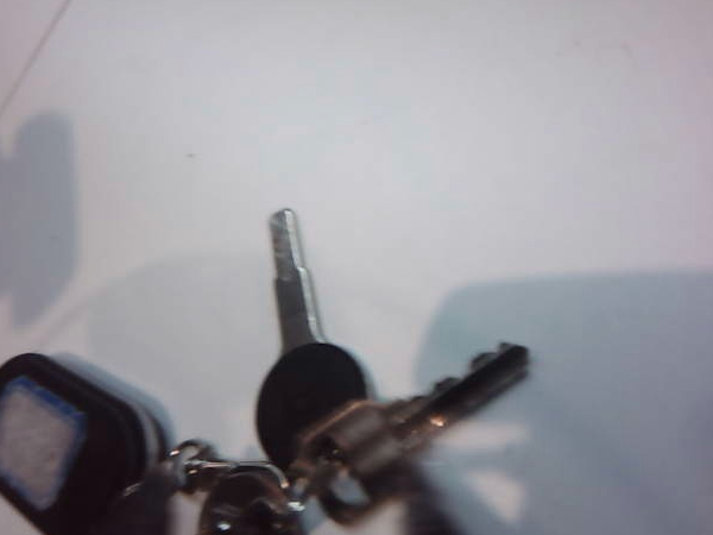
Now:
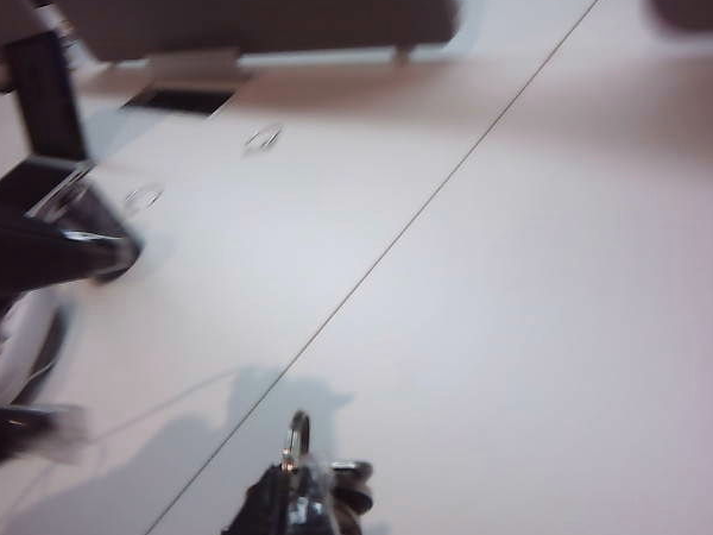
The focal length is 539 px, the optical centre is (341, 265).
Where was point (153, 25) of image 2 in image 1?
out of view
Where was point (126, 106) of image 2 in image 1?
out of view
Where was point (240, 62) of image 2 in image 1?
out of view
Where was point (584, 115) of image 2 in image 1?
out of view
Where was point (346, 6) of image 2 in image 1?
out of view
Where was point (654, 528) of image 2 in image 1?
out of view
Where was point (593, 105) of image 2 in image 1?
out of view
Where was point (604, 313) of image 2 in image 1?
out of view
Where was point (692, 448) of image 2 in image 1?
out of view
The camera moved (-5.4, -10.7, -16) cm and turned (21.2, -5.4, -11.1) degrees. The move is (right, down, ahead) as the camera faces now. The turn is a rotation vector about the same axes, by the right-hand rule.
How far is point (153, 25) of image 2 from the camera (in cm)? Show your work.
Same point in image 1: out of view, so can't triangulate
Depth: about 97.6 cm
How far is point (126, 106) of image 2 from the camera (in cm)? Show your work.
Same point in image 1: out of view, so can't triangulate
Depth: about 110.8 cm
